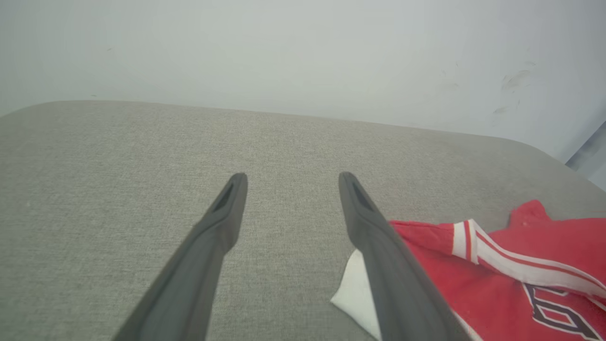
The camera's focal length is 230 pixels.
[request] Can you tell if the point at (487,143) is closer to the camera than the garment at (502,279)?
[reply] no
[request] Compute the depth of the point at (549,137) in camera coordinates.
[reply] 78.6cm.
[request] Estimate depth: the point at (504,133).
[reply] The depth is 74.9cm.
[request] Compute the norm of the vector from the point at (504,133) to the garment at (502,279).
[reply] I get 77.6cm.
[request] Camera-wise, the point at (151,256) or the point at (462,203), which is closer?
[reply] The point at (151,256), by the look of it.
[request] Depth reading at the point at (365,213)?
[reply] Approximately 8.1cm.
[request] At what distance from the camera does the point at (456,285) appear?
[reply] Its depth is about 19.3cm.
